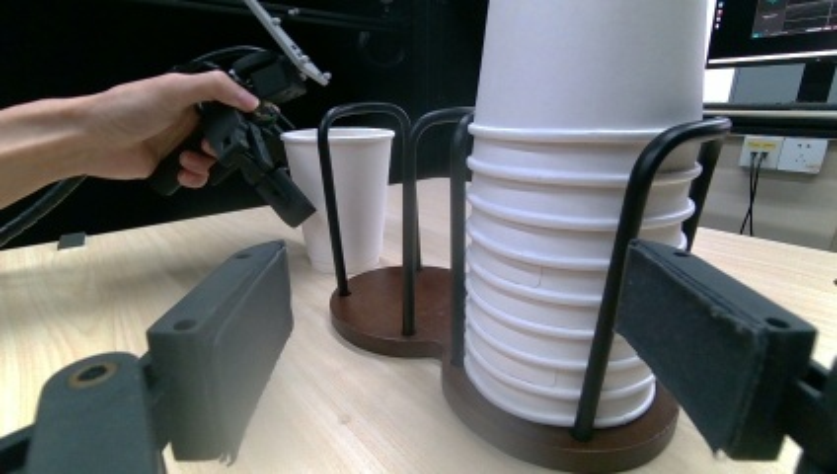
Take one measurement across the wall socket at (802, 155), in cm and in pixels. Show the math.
Real size ≈ 8.9 cm
Edge pixels: (802, 139), (802, 172)
Size in pixels = 172 − 139 = 33 px
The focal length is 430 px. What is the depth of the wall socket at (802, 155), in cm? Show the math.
Distance = focal length × real size / size in pixels = 430 × 8.9 / 33 = 116.0 cm
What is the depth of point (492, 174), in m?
0.157
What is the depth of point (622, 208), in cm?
13.2
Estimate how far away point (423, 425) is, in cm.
18.6
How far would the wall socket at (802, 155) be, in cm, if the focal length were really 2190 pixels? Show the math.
Distance = focal length × real size / size in pixels = 2190 × 8.9 / 33 = 590.6 cm
